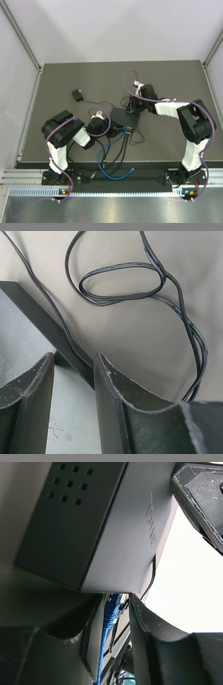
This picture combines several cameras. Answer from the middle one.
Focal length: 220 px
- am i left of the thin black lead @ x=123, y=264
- yes
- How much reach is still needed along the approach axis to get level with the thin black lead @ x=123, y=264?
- It's 43 millimetres.
